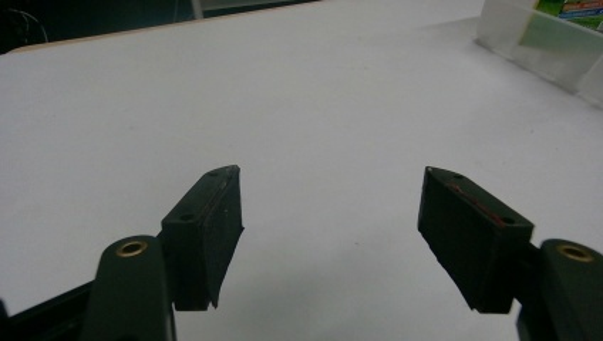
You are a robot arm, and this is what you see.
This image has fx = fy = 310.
Less than 190 mm from the camera: is that where the tub at [541, 49] is?
[1] No [2] Yes
Answer: [1] No
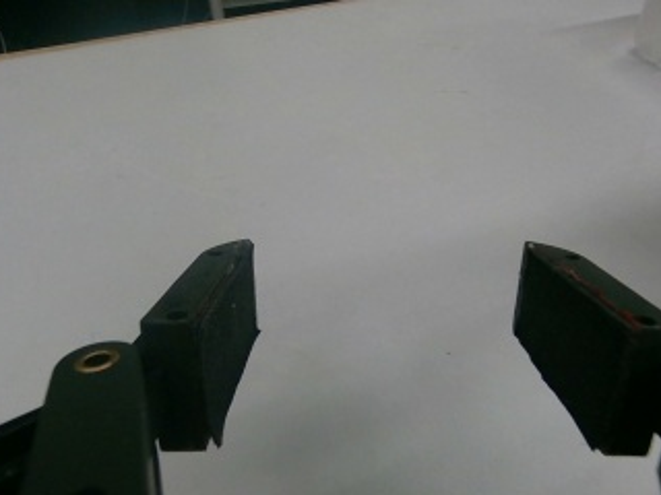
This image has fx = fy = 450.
Less than 30 mm from the camera: is that where the spot at pixel [618, 361] is?
[1] No [2] Yes
Answer: [1] No
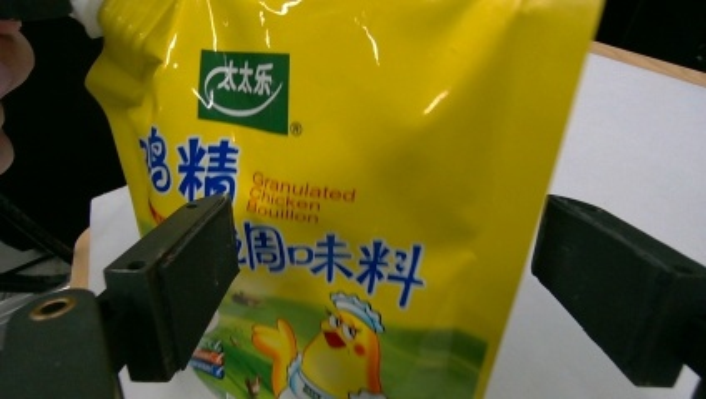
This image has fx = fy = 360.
Less than 120 mm from the camera: is that where the spot at pixel [580, 188] is?
[1] Yes [2] No
Answer: [2] No
